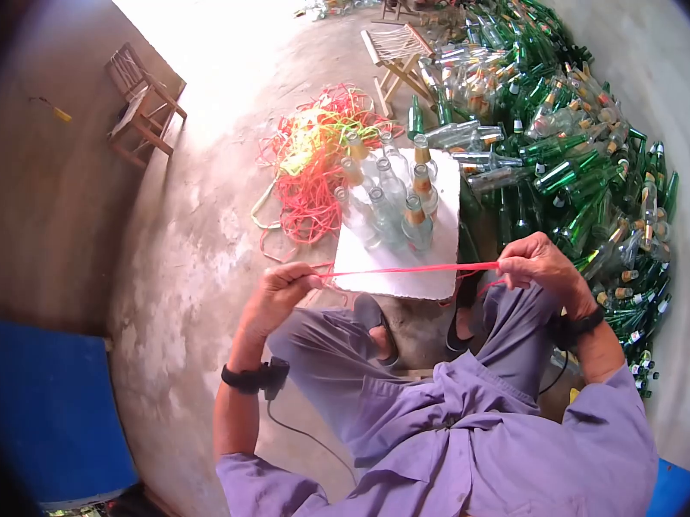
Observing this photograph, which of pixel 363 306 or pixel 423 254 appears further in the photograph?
pixel 363 306

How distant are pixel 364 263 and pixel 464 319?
1.133 ft

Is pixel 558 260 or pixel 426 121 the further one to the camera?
pixel 426 121

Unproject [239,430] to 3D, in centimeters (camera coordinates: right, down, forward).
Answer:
(-15.9, 25.1, 30.8)

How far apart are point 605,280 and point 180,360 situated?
1.812 metres

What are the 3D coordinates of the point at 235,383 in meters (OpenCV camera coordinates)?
(-0.153, 0.172, 0.316)

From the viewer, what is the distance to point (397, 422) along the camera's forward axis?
389 mm

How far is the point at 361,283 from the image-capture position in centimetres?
69.4

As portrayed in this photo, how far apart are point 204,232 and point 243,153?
0.465 meters

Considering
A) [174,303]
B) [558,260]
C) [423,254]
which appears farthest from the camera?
[174,303]

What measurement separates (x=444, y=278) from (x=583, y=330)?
1.249ft

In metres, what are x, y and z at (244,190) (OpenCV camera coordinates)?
(-0.483, -0.325, 1.181)

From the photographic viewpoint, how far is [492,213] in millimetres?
850

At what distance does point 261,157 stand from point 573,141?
1284 millimetres

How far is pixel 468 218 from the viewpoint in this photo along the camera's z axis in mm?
848

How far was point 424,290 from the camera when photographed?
0.644 meters

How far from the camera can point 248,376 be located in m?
0.330

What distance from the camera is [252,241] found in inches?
42.15

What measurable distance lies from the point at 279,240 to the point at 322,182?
0.949 feet

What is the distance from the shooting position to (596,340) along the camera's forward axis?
239 mm

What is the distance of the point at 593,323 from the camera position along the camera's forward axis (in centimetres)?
24.2

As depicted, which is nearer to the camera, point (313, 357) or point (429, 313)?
point (313, 357)

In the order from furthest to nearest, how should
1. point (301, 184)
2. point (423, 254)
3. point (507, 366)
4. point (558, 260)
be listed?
point (301, 184) > point (423, 254) > point (507, 366) > point (558, 260)
